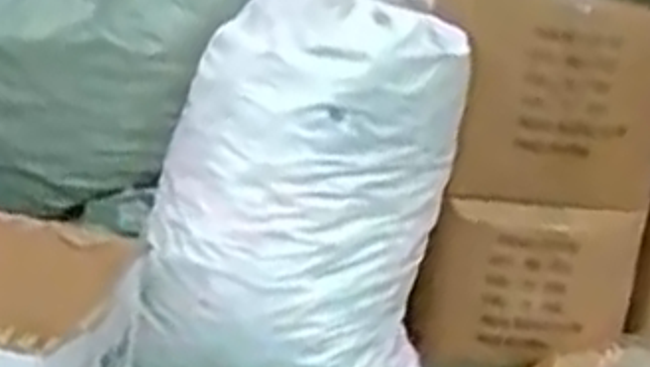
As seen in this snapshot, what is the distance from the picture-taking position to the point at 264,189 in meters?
1.710

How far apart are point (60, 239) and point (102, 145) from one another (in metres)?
0.387

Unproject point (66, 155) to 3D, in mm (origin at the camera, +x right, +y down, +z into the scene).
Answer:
(-441, -47, 2017)

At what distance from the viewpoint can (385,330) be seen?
193.7 centimetres

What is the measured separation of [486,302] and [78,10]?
0.903m

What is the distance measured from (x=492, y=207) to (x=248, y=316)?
21.49 inches

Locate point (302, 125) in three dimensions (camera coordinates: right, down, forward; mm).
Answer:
(-33, -83, 1703)

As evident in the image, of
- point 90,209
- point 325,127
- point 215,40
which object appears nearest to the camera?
point 325,127

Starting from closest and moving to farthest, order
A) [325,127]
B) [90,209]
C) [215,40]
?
[325,127], [215,40], [90,209]

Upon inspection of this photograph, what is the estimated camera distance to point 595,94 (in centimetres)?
194.3

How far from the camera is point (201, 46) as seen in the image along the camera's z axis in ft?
6.207

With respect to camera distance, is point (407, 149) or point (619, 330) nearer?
point (407, 149)

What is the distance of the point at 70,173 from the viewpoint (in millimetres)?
2032

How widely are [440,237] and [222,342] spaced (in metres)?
0.500

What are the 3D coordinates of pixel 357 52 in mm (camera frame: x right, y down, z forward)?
(48, -192, 1725)

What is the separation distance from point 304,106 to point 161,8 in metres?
0.282

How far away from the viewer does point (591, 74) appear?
195.0 centimetres

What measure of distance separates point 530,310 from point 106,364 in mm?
883

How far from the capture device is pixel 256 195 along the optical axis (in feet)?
5.618

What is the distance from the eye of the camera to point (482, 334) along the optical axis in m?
2.187

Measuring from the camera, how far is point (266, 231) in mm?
1733

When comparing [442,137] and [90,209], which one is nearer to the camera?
[442,137]

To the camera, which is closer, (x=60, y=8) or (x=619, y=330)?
(x=60, y=8)
